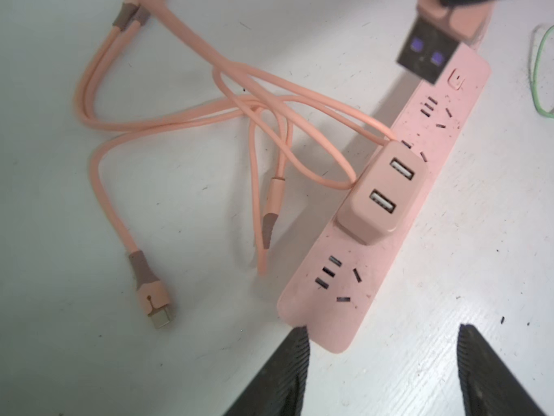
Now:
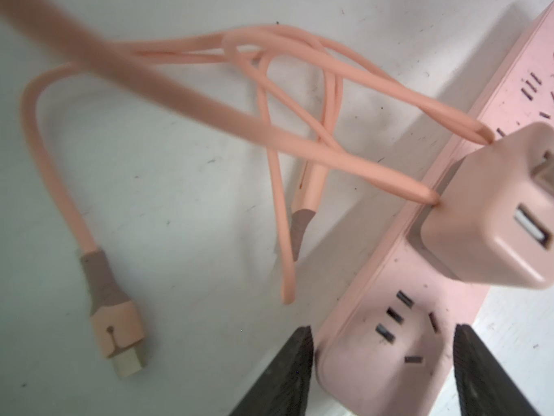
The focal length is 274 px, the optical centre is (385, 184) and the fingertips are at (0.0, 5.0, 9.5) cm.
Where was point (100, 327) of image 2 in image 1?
[143, 296]
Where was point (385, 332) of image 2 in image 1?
[322, 282]
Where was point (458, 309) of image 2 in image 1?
[374, 265]
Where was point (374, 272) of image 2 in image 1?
[312, 245]
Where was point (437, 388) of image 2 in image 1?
[361, 316]
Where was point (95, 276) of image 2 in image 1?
[137, 266]
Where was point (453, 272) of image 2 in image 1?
[362, 240]
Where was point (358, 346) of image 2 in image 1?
[303, 292]
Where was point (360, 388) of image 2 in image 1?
[305, 317]
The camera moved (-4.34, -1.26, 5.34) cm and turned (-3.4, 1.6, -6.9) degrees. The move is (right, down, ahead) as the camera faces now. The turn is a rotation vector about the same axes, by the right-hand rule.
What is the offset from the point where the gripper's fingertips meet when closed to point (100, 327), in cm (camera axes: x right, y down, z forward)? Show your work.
In image 1: (143, 296)
Lens distortion: small
Without the rotation = (143, 296) rotated by (3.4, -1.6, 6.9) degrees = (123, 250)
Parallax in y = 250 − 327 = -77 px
Pixels from centre = 250 − 184 = 66 px
Depth = (focal length × move down − pixels from centre × move ahead) ÷ parallax = (274 × (-1.26) − 66 × 5.34) ÷ (-77) = (-345.24 − 352.44) ÷ (-77) = -697.68 ÷ (-77) = 9.1 cm
Right of the camera ≈ -9.5 cm
Down from the camera ≈ 4.4 cm
From the fingertips = (right, down, depth) − fingertips = (-9.5, 4.4, 9.1) − (0.0, 5.0, 9.5) = (-9.5, -0.6, -0.4) cm
Between the fingers? no
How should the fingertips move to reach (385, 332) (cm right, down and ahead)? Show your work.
In image 1: (322, 282)
Lens distortion: small
Without the rotation = (322, 282) rotated by (3.4, -1.6, 6.9) degrees = (305, 256)
Parallax in x = 305 − 385 = -80 px
Pixels from centre = 305 − 385 = -80 px
Depth = (focal length × move right − pixels from centre × move ahead) ÷ parallax = (274 × (-4.34) − (-80) × 5.34) ÷ (-80) = (-1189.16 − (-427.2)) ÷ (-80) = -761.96 ÷ (-80) = 9.5 cm
Right of the camera ≈ 0.0 cm
Down from the camera ≈ 4.8 cm
From the fingertips = (right, down, depth) − fingertips = (0.0, 4.8, 9.5) − (0.0, 5.0, 9.5) = (0.0, -0.2, 0.0) cm
Between the fingers? yes
